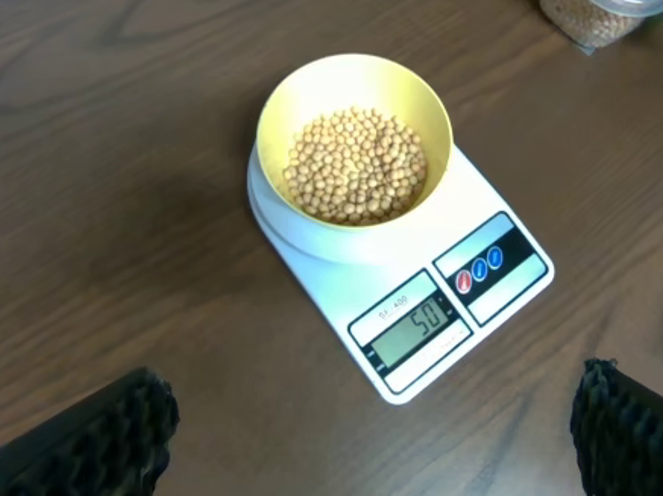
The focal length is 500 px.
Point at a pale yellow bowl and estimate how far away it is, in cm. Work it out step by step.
Position in the image: (340, 81)
Endpoints: (257, 141), (452, 141)
Size in the image = 452 - 257 = 195 px
Physical size ≈ 12.1 cm
Distance = focal length × physical size / size in the image = 500 × 12.1 / 195 = 31.0 cm
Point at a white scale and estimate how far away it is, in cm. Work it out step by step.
Position in the image: (414, 285)
Endpoints: (309, 292), (471, 165)
Size in the image = √((471 - 309)² + (292 - 165)²) = 206 px
Physical size ≈ 15.0 cm
Distance = focal length × physical size / size in the image = 500 × 15.0 / 206 = 36.4 cm
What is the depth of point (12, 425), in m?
0.309
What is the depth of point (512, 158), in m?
0.398
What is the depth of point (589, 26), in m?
0.410
